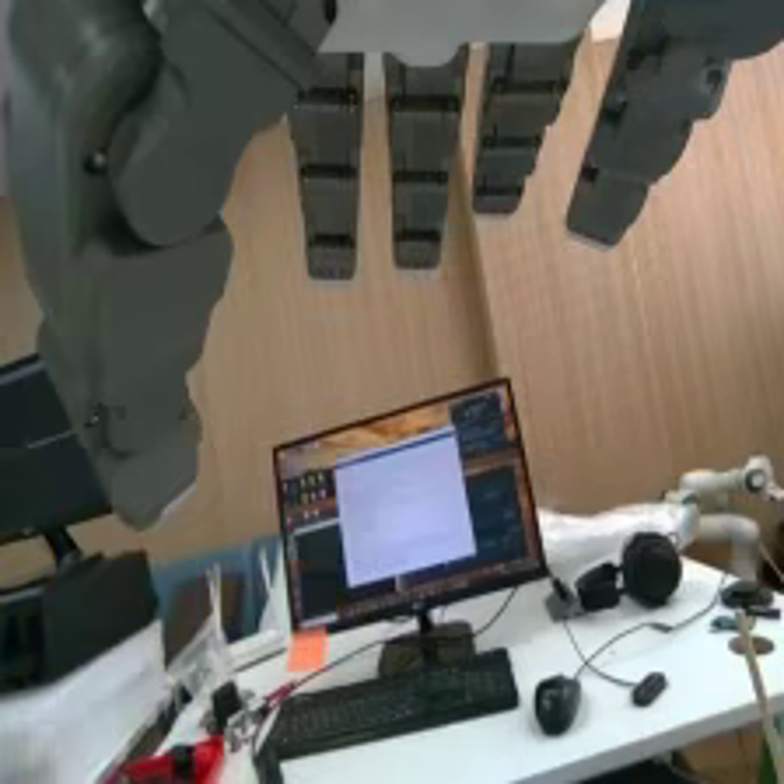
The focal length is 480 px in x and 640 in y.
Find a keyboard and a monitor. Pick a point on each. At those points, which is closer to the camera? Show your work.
Keyboard: pixel (393, 705), depth ~ 80.6 cm
Monitor: pixel (407, 509), depth ~ 99.8 cm
Comparison: 80.6 < 99.8
Closer: keyboard
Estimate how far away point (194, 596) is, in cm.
222.5
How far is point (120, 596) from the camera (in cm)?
107.2
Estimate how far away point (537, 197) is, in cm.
252.1
